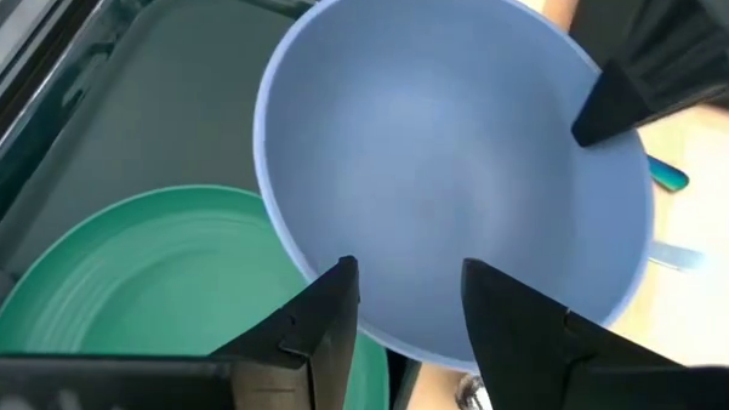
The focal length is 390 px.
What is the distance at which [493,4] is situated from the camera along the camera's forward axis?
0.174 m

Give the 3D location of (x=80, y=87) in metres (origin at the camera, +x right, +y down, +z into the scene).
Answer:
(-0.240, -0.099, 0.327)

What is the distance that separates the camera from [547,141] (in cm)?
19.2

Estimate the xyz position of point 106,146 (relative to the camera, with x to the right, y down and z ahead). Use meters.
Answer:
(-0.211, -0.048, 0.317)

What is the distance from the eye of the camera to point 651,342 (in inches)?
10.77

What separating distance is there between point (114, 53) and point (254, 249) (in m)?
0.224

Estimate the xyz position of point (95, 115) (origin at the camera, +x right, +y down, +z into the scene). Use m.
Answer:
(-0.226, -0.075, 0.325)

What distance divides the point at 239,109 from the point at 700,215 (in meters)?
0.373

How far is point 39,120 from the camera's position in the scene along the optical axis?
0.313 meters

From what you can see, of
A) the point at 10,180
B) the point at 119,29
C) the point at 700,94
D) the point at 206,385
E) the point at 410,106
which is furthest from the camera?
the point at 119,29

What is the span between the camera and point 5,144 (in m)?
0.302

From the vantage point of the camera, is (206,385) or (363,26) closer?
(206,385)

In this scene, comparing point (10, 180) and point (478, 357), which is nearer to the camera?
point (478, 357)

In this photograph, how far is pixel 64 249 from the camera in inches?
10.16

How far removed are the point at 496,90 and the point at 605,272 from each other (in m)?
0.097

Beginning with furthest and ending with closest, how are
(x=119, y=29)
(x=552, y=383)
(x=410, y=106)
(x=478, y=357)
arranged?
(x=119, y=29), (x=410, y=106), (x=478, y=357), (x=552, y=383)

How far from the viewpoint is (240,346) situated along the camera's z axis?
60mm

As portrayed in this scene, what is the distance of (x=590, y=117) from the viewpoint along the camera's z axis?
0.566ft

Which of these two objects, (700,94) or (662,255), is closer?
(700,94)

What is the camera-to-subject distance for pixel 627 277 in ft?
0.499

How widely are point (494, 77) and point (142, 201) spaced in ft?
0.781

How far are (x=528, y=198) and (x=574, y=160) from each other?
2.7 cm
